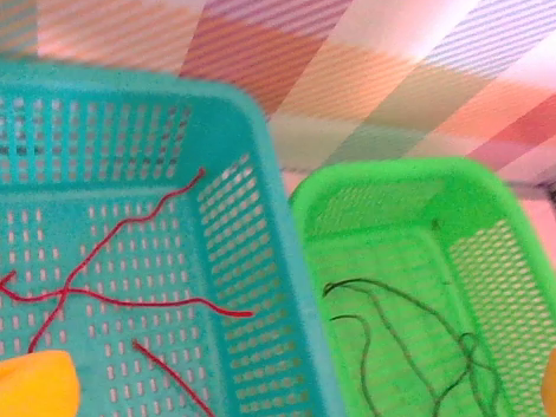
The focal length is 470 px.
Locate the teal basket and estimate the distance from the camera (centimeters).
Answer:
[236,268], 34.8 centimeters

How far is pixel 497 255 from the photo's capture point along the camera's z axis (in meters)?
0.45

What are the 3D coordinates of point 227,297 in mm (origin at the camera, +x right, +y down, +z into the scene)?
(-38, 67, 357)

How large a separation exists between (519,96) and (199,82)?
30.1 centimetres

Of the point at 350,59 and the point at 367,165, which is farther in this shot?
the point at 367,165

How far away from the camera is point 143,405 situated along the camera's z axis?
32.7cm

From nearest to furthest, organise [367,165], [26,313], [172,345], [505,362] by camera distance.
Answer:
1. [26,313]
2. [172,345]
3. [367,165]
4. [505,362]

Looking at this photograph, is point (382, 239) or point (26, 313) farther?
point (382, 239)

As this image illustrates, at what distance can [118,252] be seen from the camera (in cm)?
36.2

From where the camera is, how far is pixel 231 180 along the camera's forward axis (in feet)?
1.15

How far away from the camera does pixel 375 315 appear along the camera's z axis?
436 millimetres

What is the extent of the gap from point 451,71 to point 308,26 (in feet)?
0.46

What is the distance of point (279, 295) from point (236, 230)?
6.5 centimetres

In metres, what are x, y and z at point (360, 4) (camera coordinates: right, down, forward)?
(0.053, -0.131, 0.291)

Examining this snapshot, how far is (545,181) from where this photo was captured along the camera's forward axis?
0.66m

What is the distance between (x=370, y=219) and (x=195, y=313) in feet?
0.63

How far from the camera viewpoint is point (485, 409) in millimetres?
438

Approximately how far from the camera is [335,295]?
42.7 centimetres
